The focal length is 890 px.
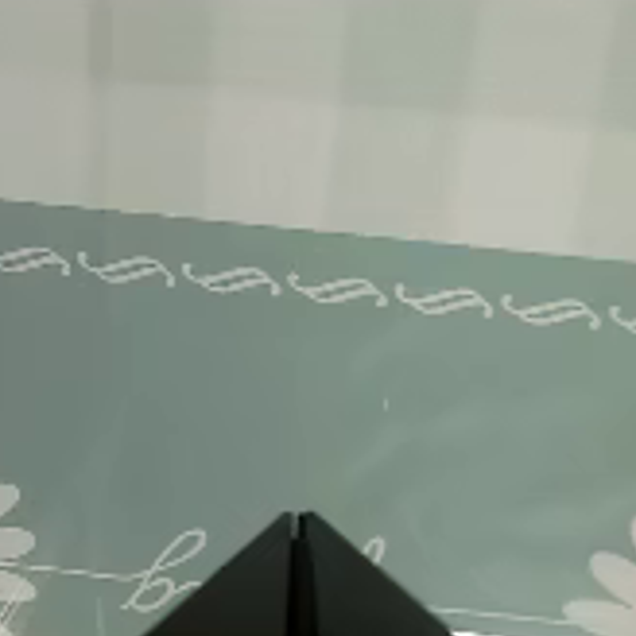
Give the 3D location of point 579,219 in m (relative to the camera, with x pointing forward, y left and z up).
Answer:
(0.300, -0.087, 0.033)

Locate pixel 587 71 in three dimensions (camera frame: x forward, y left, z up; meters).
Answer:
(0.289, -0.085, 0.078)

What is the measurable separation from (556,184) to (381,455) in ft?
0.365

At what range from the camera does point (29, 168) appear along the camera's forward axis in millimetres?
297

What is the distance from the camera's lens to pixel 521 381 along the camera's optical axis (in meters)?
0.313

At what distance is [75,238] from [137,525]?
0.363 feet

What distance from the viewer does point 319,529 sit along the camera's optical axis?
7.14 inches

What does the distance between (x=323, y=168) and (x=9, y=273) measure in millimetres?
114

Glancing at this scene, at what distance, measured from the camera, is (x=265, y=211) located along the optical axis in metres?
0.300

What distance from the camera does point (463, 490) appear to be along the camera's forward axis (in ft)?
1.060

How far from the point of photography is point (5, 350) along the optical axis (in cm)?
31.4

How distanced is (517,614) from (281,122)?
0.201 metres

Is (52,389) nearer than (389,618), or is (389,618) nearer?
(389,618)

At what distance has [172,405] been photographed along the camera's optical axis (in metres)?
0.319

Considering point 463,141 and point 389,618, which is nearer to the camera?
point 389,618

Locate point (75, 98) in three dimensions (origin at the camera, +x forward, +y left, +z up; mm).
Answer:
(291, 79, 71)

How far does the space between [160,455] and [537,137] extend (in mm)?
171

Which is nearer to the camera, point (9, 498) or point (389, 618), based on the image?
point (389, 618)

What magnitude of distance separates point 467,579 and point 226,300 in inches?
5.45

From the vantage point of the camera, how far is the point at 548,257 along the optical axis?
0.304 m

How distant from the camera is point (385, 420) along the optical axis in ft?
1.045
